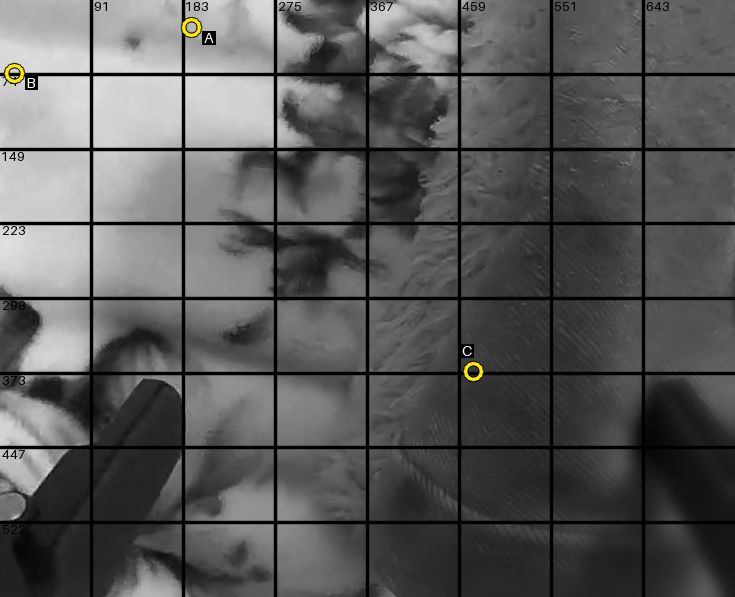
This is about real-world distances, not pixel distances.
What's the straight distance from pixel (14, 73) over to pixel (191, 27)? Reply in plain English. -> Straight line: 2.7 inches.
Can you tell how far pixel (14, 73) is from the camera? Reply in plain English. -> I'd say 6.7 inches.
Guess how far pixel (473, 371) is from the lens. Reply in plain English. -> Around 4.2 inches.
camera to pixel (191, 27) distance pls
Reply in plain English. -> I'd say 7.4 inches.
